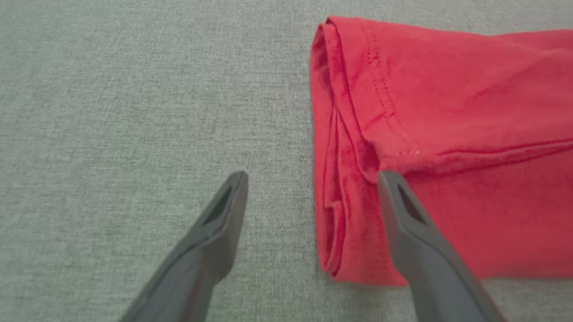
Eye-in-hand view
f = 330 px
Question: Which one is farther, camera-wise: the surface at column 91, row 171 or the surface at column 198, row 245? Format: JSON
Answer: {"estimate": "surface at column 91, row 171"}

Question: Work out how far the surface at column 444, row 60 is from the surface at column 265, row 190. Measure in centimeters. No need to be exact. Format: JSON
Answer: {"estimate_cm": 11}

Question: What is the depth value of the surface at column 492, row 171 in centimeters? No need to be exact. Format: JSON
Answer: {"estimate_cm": 13}

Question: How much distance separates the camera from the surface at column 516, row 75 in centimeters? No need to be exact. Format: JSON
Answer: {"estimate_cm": 17}

